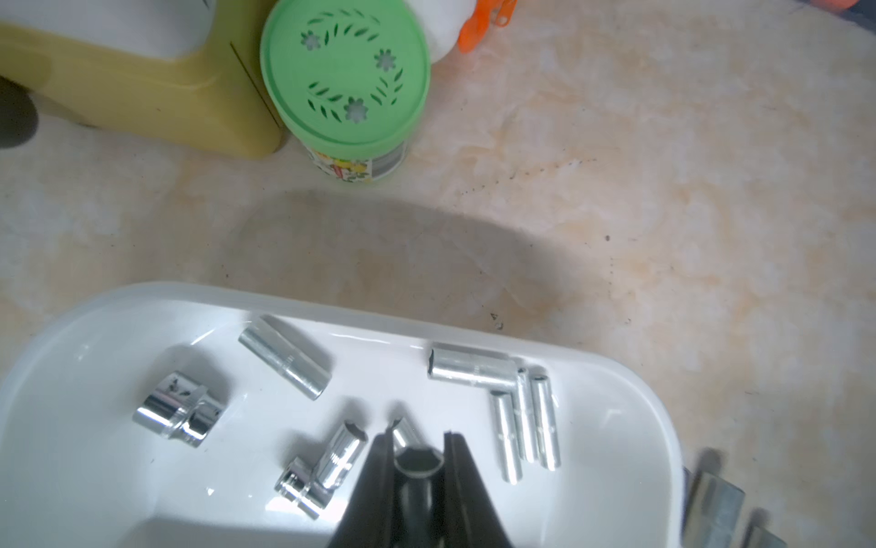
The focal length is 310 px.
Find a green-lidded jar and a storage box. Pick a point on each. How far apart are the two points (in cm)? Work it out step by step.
Green-lidded jar: pixel (346, 71), depth ≈ 12.4 cm
Storage box: pixel (142, 300), depth ≈ 10.1 cm
Offset across the image ≈ 10.5 cm
Depth offset = 12.4 - 10.1 = 2.3 cm
Total distance = sqrt(offset across the image^2 + depth offset^2) = sqrt(10.5^2 + 2.3^2) = 10.7 cm
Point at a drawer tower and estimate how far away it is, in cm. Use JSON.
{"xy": [142, 93], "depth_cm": 11.5}
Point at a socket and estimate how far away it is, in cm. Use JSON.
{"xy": [420, 465], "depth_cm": 7.0}
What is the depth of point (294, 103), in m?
0.121
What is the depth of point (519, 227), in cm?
18.8
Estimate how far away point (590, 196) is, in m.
0.196
